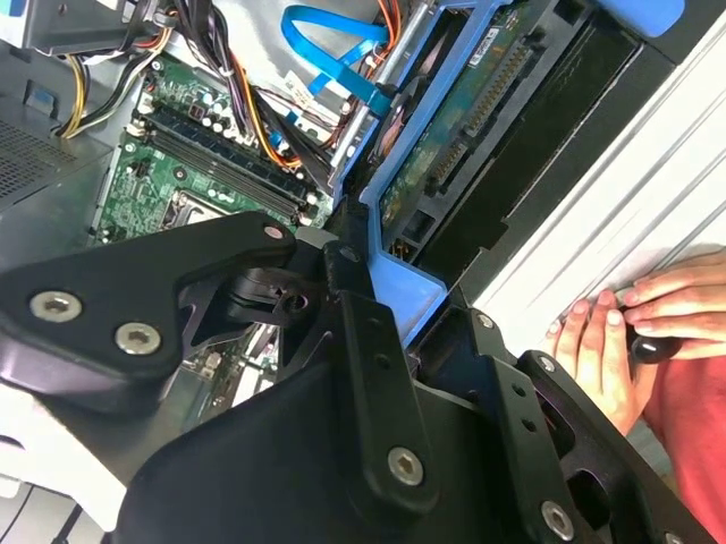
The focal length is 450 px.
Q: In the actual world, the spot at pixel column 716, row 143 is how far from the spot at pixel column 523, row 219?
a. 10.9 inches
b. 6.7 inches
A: a.
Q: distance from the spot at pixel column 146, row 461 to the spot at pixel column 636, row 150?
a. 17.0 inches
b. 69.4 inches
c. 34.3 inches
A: a.
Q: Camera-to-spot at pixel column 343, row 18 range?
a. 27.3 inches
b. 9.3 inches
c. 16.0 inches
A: b.
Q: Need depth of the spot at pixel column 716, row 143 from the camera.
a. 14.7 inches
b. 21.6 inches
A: a.
